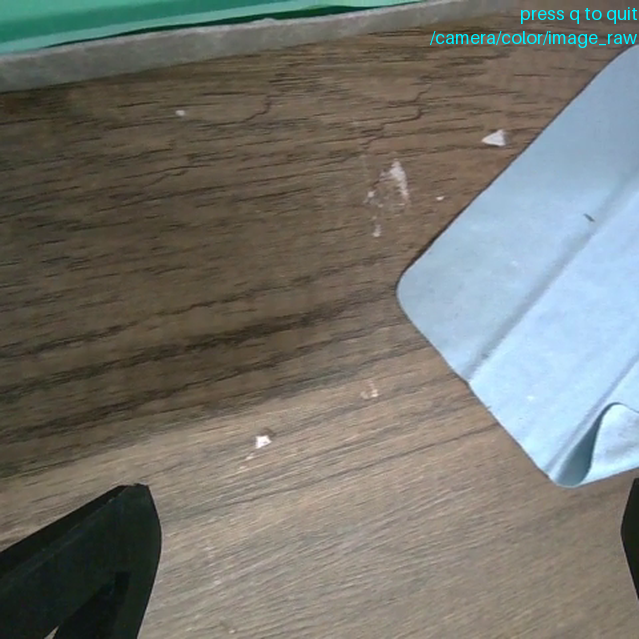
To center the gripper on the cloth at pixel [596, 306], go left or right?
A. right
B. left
A. right
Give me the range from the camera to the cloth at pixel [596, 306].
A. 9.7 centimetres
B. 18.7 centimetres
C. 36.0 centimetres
B. 18.7 centimetres
